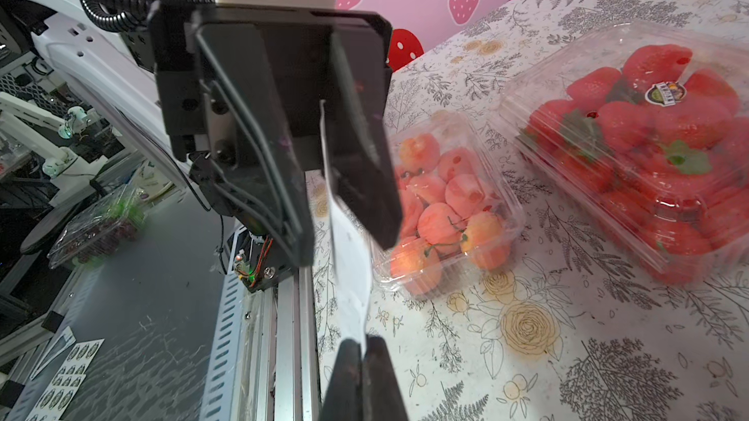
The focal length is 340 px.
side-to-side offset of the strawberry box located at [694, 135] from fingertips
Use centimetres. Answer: right: 22.7 centimetres
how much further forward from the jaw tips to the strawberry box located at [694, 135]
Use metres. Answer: 0.158 metres
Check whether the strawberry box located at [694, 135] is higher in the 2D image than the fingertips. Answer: yes
